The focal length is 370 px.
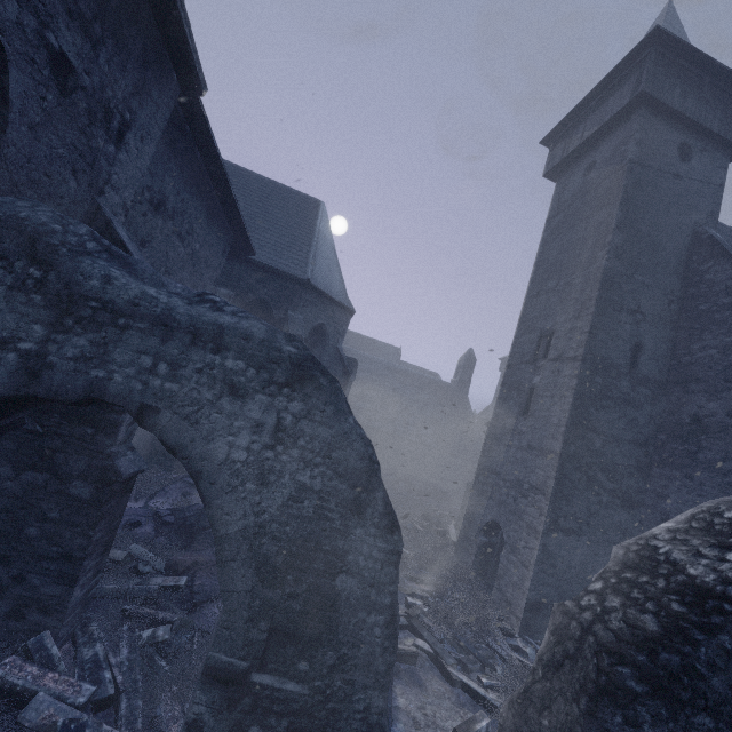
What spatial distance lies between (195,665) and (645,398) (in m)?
10.4

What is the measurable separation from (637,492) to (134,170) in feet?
38.3

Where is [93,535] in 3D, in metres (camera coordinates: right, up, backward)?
(-3.02, -1.88, -4.06)

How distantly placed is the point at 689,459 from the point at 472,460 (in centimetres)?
2186

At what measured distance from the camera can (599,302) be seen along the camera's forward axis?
901 cm

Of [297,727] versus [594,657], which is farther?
[297,727]

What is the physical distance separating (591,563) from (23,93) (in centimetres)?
1171

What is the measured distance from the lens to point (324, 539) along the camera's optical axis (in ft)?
9.30

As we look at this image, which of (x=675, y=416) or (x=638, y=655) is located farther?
(x=675, y=416)

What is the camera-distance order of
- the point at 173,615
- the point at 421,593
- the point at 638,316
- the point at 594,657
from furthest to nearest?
the point at 638,316 > the point at 421,593 > the point at 173,615 > the point at 594,657

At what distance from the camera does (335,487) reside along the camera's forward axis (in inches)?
114

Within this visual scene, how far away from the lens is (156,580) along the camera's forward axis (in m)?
5.29

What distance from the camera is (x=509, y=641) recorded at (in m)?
7.48

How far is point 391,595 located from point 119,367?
2.77 m

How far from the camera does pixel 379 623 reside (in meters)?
2.81

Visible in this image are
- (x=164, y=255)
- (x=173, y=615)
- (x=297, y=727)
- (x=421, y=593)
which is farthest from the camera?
(x=421, y=593)

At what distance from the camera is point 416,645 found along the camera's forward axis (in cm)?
629

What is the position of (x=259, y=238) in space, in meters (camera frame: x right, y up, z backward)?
(-4.08, 4.86, -13.95)

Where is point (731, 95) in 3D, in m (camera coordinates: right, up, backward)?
(10.24, 7.58, -10.26)

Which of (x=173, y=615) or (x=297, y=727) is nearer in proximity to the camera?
(x=297, y=727)

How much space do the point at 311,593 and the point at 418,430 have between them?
27.3 meters

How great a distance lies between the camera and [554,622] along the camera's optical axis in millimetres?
2637

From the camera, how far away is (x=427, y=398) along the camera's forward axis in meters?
33.1
